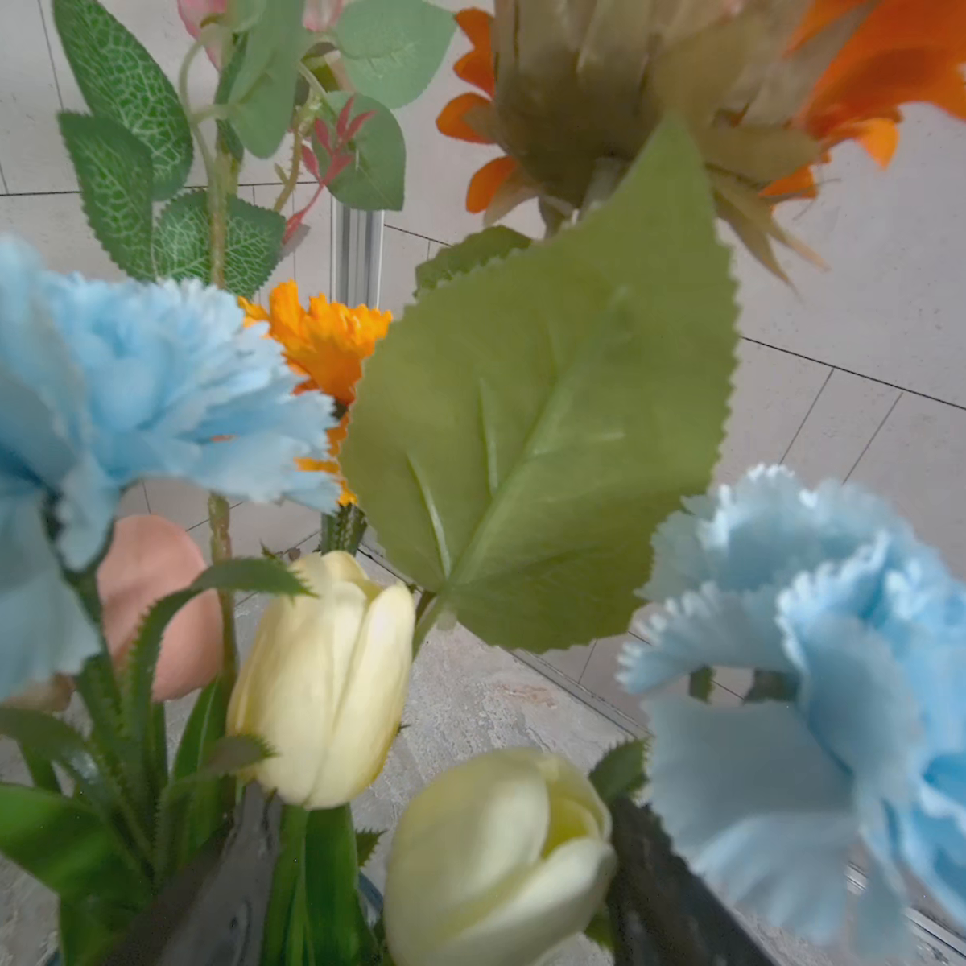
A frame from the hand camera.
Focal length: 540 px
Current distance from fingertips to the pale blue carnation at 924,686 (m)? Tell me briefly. About 0.071 metres.
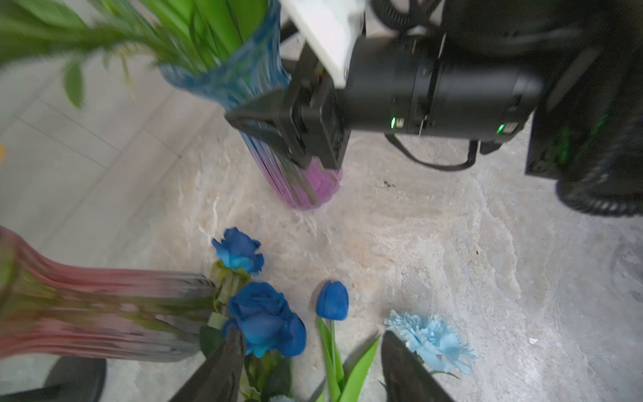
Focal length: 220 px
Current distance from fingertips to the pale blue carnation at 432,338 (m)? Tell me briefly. About 0.149 metres.
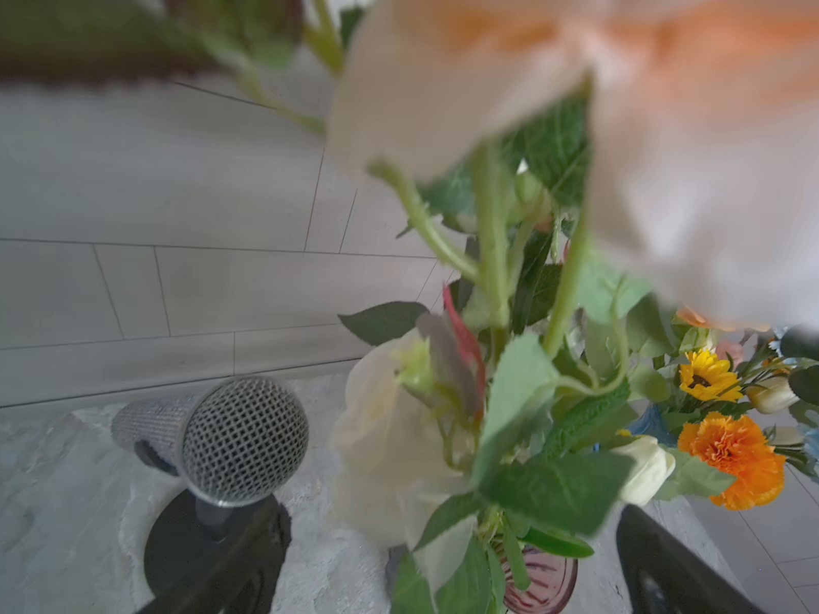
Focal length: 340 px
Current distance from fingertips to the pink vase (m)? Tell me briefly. About 0.227 metres.
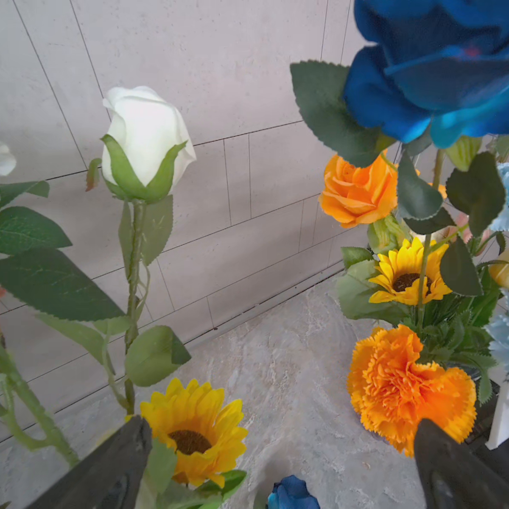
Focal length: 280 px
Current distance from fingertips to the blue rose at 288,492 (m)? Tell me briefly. About 0.325 metres.
